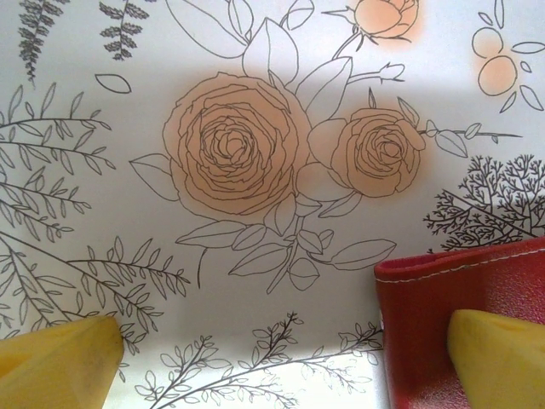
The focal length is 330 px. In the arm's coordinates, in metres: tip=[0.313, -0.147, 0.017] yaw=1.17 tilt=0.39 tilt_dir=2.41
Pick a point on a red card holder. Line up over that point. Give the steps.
Red card holder: pixel (495, 279)
Going straight down, the gripper lands at: (279, 318)
Gap right in the image ~ 0.059 m
Gap up in the image ~ 0.012 m
Image right, in the arm's axes = (cos(yaw), sin(yaw)) = (cos(1.17), sin(1.17)) = (0.390, 0.921)
Image up, in the arm's axes = (-sin(yaw), cos(yaw)) = (-0.921, 0.390)
Move = gap right * image right + gap up * image up = 0.059 * (0.390, 0.921) + 0.012 * (-0.921, 0.390) = (0.012, 0.059) m
Target = tip + move = (0.313, -0.147) + (0.012, 0.059) = (0.325, -0.088) m
Distance to move = sqrt(0.012**2 + 0.059**2) = 0.060 m
Lined up already (within 0.02 m)? 0.060 >= 0.02, so no
